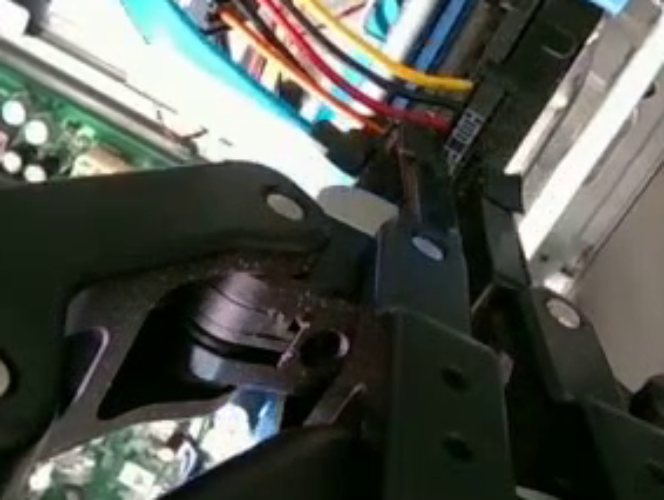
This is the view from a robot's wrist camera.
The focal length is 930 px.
From this vantage point, how far off is the spot at (385, 179)? Measure in centimeters. 14.2
Which one is closer up, the spot at (599, 193) or the spot at (561, 198)? spot at (561, 198)
If I'm looking through this camera, how far away is the spot at (224, 477)? Measure in centimeters. 7.9
What's the camera depth reading for the spot at (214, 311)? Measure in centimeters. 10.8
Find the distance between the spot at (587, 346) and the camera. Measure in centimeters. 11.8
What distance separates the spot at (102, 38) from the camera? Measure in centimeters. 32.5
What distance separates the spot at (224, 477) from the spot at (102, 38)? Measure in centimeters. 27.2
